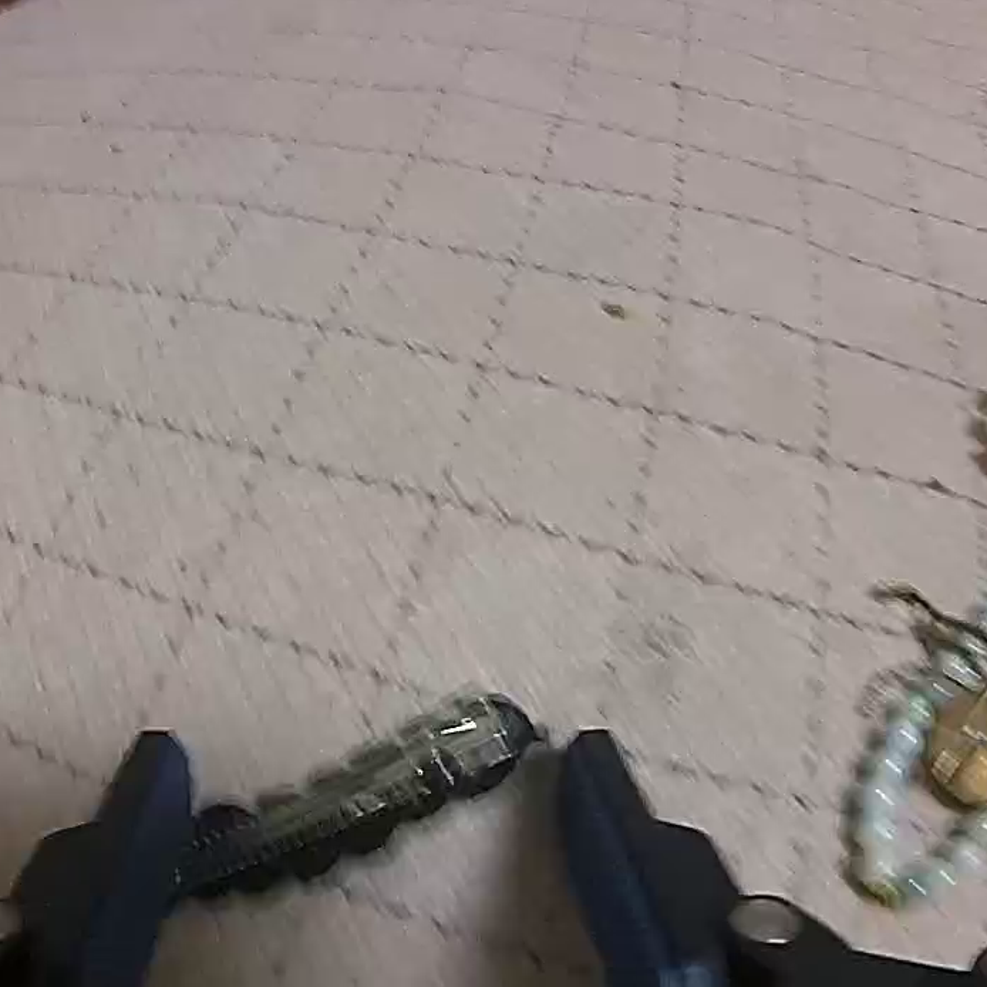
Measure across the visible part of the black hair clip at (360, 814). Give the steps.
Physical size ≈ 1.4 cm
Edge pixels: (338, 765), (376, 851)
Apparent size = √((376 − 338)² + (851 − 765)²) = 94 px
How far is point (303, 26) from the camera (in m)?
0.272
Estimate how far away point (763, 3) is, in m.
0.263
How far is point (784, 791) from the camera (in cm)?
11.8
